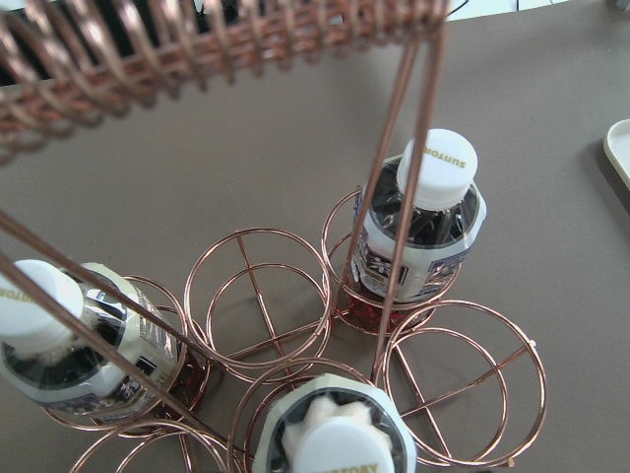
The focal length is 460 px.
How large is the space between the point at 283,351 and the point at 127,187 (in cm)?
22.0

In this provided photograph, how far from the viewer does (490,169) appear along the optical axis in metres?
0.448

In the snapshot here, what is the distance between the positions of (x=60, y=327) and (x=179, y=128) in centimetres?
32.8

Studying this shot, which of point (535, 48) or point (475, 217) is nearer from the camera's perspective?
point (475, 217)

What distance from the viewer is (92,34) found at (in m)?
0.080

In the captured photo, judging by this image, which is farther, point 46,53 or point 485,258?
point 485,258

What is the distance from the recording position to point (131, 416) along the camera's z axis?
0.251 meters

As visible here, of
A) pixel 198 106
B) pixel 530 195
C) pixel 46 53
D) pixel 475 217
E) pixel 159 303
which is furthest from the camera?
pixel 198 106

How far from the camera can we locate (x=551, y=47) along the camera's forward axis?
0.524 meters

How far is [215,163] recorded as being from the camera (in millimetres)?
452

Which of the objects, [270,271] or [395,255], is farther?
[270,271]

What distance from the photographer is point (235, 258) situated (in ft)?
1.324

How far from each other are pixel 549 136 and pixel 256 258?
1.052 ft

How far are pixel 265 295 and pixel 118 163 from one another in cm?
20.5

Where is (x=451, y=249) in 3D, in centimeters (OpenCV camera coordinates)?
(6.4, 0.5, 21.5)

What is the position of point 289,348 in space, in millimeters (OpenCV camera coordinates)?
(-21, 87, 367)

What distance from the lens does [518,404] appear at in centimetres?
34.7

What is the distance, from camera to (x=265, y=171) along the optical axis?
44.7cm

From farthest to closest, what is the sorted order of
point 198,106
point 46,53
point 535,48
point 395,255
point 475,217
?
point 535,48, point 198,106, point 475,217, point 395,255, point 46,53

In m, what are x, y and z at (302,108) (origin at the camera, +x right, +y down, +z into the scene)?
(-0.014, -0.138, 0.484)

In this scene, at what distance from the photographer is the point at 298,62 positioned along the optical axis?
1.692ft

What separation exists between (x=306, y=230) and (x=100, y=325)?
0.231 meters

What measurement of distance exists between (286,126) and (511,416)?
331 millimetres
